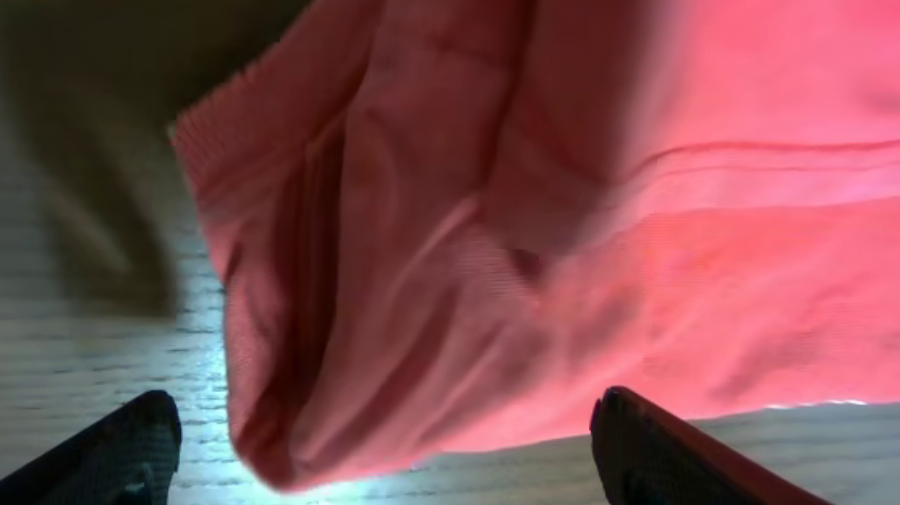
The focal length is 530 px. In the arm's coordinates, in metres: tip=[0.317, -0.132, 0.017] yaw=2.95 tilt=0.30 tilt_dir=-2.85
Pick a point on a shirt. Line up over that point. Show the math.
Shirt: at (512, 214)
Going straight down, the gripper lands at: (368, 381)
Error right in the picture ~ 0.031 m
Error up in the picture ~ 0.031 m
Picture right, in the arm's axes = (cos(yaw), sin(yaw)) = (cos(2.95), sin(2.95)) = (-0.982, 0.190)
Picture up, in the arm's axes = (-sin(yaw), cos(yaw)) = (-0.190, -0.982)
Move = error right * picture right + error up * picture up = 0.031 * (-0.982, 0.190) + 0.031 * (-0.190, -0.982) = (-0.036, -0.025) m
New position = tip + move = (0.317, -0.132) + (-0.036, -0.025) = (0.281, -0.157) m
Distance to move = sqrt((-0.036)**2 + (-0.025)**2) = 0.044 m
Lined up to begin with (within 0.02 m)? 0.044 >= 0.02, so no
